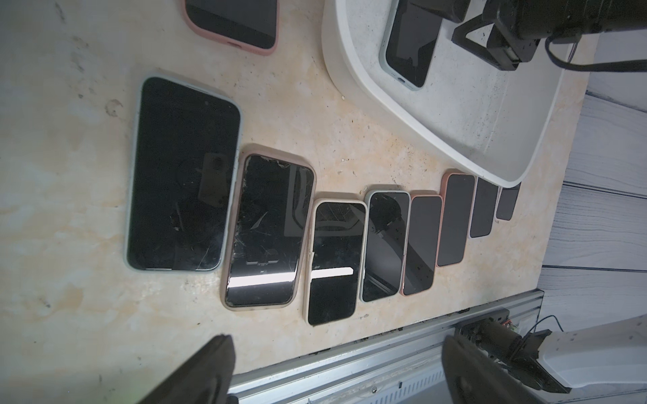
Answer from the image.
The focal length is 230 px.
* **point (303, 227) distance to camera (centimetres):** 25.4
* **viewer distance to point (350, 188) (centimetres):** 28.2
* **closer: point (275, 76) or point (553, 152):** point (275, 76)
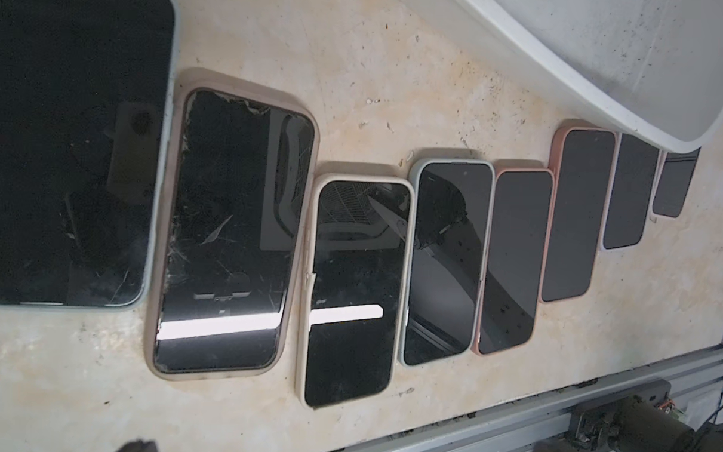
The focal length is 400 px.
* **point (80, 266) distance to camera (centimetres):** 18.6
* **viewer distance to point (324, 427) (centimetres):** 29.0
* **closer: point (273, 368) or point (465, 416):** point (273, 368)
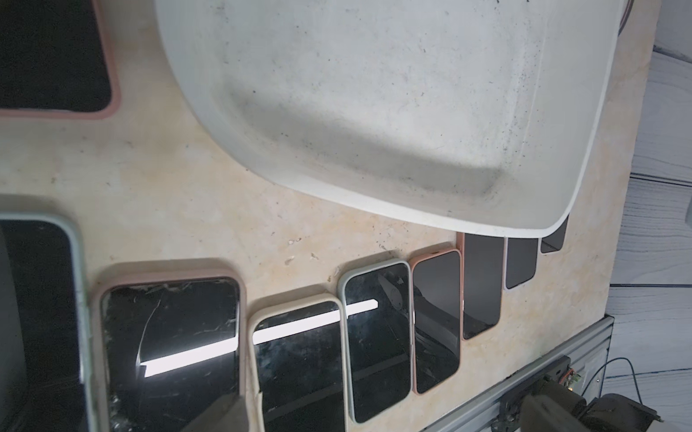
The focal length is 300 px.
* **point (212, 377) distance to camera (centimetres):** 21.1
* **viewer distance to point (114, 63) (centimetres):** 17.3
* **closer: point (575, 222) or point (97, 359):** point (97, 359)
